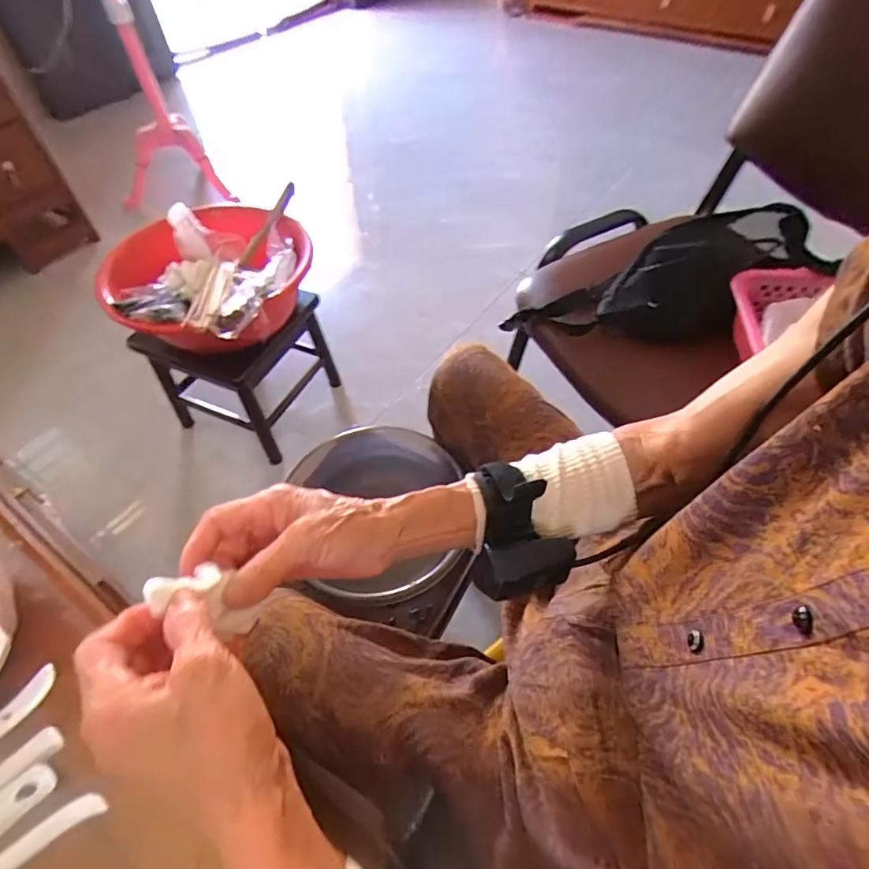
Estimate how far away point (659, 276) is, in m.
0.599
